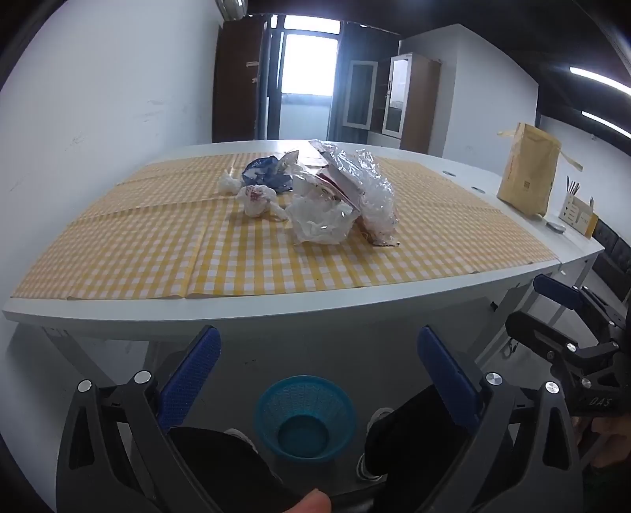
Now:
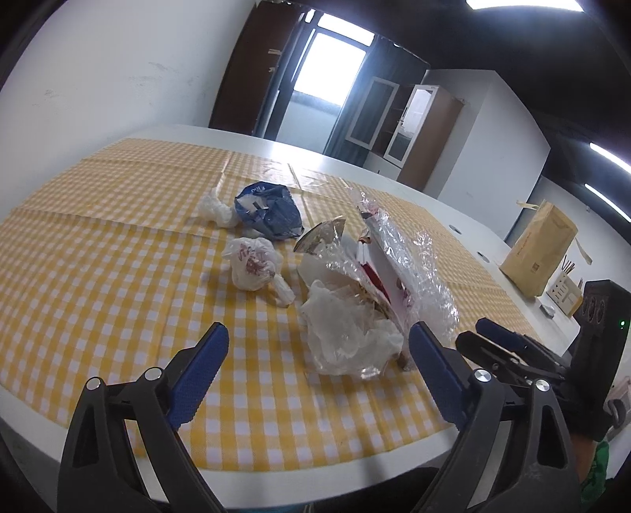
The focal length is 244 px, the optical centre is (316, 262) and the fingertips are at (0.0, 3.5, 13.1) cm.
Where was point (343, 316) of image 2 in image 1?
[314, 209]
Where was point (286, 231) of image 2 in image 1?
[281, 185]
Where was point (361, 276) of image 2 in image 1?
[318, 180]
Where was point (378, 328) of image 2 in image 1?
[336, 208]
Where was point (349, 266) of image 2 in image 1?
[310, 177]
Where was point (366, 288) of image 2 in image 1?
[323, 187]
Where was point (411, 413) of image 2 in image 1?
[380, 268]
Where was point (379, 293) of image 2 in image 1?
[333, 188]
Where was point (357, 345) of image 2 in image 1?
[324, 220]
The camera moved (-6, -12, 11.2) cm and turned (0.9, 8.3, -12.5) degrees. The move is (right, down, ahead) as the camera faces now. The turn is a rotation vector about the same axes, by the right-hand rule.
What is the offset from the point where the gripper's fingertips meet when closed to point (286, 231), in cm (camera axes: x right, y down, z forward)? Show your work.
Same point in image 1: (281, 185)
Lens distortion: too large to triangulate
Estimated depth ≈ 33.8 cm
Right of the camera = (x - centre x) · depth / focal length = (286 - 316) · 33.8 / 244 = -4.2 cm
Down from the camera = (y - centre y) · depth / focal length = (231 - 262) · 33.8 / 244 = -4.3 cm
From the fingertips = (right, down, depth) - fingertips = (-4.2, -4.3, 33.8) - (0.0, 3.5, 13.1) = (-4.2, -7.8, 20.7) cm
Between the fingers? no
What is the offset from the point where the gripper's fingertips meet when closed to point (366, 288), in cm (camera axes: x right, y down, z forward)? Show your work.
Same point in image 1: (323, 187)
Lens distortion: small
Without the rotation = (323, 187) rotated by (-0.9, -8.3, 12.5) degrees = (304, 190)
Shift in y = 190 - 288 = -98 px
Pixels from centre = 190 - 262 = -72 px
Depth = (focal length · move down - pixels from centre · move ahead) / shift = (244 · (-12) - (-72) · 11.2) / (-98) = (-2928 - (-806.4)) / (-98) = -2121.6 / (-98) = 21.6 cm
Right of the camera = (x - centre x) · depth / focal length = (366 - 316) · 21.6 / 244 = 4.4 cm
Down from the camera = (y - centre y) · depth / focal length = (288 - 262) · 21.6 / 244 = 2.3 cm
From the fingertips = (right, down, depth) - fingertips = (4.4, 2.3, 21.6) - (0.0, 3.5, 13.1) = (4.4, -1.2, 8.5) cm
Between the fingers? no
